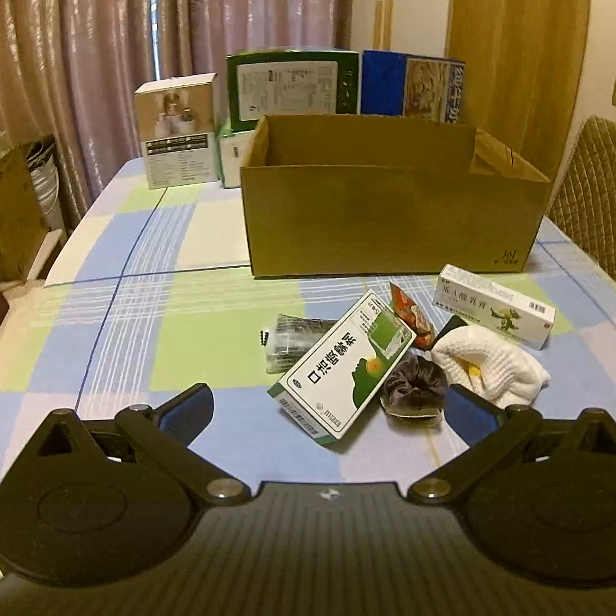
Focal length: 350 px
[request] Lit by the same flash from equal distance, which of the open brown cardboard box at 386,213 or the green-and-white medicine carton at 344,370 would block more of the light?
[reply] the open brown cardboard box
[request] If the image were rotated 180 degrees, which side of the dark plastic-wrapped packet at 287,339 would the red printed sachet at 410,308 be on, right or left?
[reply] left
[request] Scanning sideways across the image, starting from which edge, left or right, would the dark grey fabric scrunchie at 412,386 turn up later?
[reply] left
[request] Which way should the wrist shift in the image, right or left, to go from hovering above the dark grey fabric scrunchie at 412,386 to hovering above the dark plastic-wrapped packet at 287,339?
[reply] left
